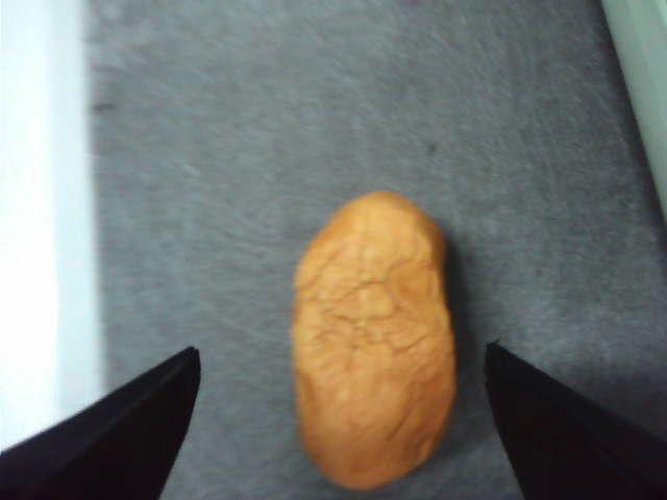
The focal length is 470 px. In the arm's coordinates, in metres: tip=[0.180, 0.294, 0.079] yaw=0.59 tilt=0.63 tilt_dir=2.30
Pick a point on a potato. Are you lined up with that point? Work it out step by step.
Potato: pixel (375, 334)
Where the gripper would land if it went straight down: (349, 362)
Gap right in the picture ≈ 0.008 m
Gap up in the picture ≈ 0.008 m
Picture right, in the arm's axes = (cos(yaw), sin(yaw)) = (cos(0.59), sin(0.59)) = (0.831, 0.556)
Picture up, in the arm's axes = (-sin(yaw), cos(yaw)) = (-0.556, 0.831)
Move = gap right * picture right + gap up * picture up = 0.008 * (0.831, 0.556) + 0.008 * (-0.556, 0.831) = (0.002, 0.011) m
Goal = tip + move = (0.180, 0.294) + (0.002, 0.011) = (0.182, 0.305) m
Distance to move = sqrt(0.002^2 + 0.011^2) = 0.011 m
Lined up (within 0.02 m)? 0.011 < 0.02, so yes
